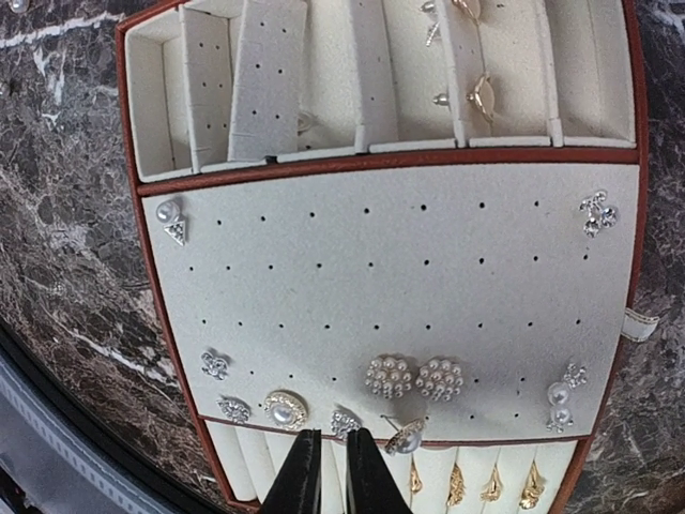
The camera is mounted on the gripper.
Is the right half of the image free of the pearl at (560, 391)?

no

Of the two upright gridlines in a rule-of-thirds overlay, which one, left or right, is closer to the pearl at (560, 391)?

right

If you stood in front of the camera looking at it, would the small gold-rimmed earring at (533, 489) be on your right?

no

